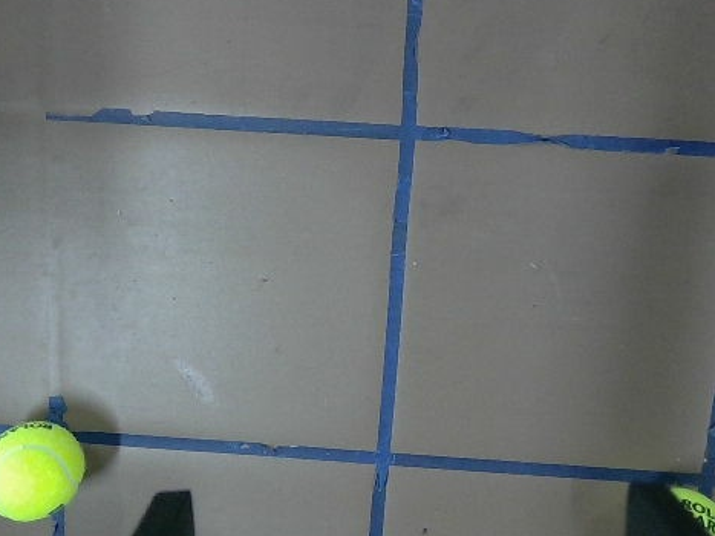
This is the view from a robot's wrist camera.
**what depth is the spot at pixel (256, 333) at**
20.3 inches

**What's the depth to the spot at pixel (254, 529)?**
21.6 inches

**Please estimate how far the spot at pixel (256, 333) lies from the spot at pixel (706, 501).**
13.5 inches

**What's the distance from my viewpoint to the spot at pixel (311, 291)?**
19.9 inches

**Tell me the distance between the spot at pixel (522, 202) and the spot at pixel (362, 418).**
7.7 inches

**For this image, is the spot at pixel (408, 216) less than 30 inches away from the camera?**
yep

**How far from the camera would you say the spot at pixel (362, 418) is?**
20.7 inches

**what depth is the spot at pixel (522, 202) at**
19.2 inches

